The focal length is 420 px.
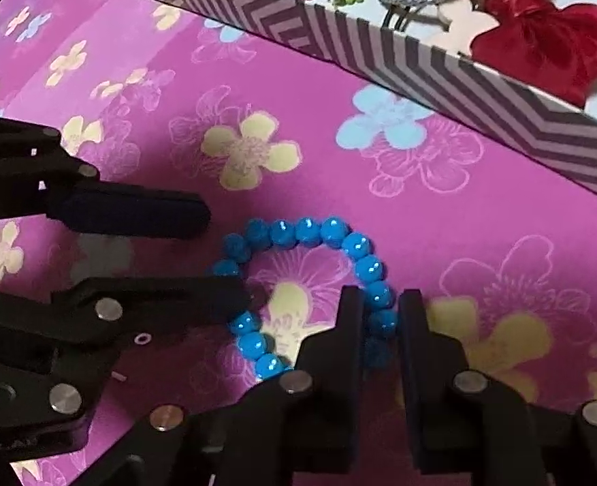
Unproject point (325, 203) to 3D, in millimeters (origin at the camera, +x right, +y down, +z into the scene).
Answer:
(10, -14, 151)

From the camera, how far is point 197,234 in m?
0.16

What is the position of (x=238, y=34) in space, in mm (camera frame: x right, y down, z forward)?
(-35, -108, 200)

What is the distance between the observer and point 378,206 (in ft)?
0.48

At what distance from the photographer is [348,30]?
0.14 meters

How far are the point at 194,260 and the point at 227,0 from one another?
123 millimetres

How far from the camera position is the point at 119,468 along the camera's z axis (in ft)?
0.20

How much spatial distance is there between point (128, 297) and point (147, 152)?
0.10m

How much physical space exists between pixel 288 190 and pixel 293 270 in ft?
0.10

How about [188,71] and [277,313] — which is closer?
[277,313]

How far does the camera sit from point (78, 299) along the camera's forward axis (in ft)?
0.31

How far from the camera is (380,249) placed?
0.14 m

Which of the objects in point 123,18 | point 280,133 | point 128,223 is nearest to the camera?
point 128,223

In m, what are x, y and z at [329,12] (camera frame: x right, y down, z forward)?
(0.009, -0.084, 0.137)

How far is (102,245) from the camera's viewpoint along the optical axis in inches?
6.80

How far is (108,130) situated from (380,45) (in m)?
0.15

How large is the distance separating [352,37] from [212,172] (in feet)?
0.26

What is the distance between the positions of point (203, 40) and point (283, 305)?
0.15 m

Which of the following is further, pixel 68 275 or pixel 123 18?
pixel 123 18

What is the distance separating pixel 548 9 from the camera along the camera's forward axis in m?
0.13

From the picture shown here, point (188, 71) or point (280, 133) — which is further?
point (188, 71)

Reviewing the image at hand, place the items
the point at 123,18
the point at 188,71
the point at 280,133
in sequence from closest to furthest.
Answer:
the point at 280,133, the point at 188,71, the point at 123,18

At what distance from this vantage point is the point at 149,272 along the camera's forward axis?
16.1 cm
